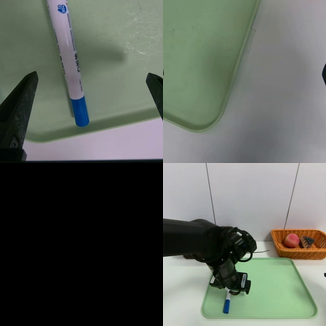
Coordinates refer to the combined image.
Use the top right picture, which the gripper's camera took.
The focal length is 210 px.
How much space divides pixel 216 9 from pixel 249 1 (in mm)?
45

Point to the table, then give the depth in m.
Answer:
(289,154), 0.232 m

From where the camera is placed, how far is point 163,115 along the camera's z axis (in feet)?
0.881

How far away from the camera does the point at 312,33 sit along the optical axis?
243 mm

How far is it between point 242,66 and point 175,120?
0.364ft

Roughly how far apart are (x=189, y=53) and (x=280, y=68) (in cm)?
11.9

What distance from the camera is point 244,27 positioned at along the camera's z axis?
0.850ft

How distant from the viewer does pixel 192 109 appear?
0.261 m

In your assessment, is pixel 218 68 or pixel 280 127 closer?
pixel 280 127

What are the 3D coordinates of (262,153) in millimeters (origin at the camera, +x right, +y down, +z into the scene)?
(19, 81, 238)

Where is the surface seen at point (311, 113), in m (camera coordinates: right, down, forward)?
(0.071, 0.035, 0.232)

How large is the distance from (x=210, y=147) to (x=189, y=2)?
0.196 metres

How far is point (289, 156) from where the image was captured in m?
0.231

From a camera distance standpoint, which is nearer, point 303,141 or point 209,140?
point 303,141

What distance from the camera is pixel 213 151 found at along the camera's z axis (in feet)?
0.820

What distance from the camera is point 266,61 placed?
0.820 feet

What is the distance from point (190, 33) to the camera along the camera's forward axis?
0.274 meters
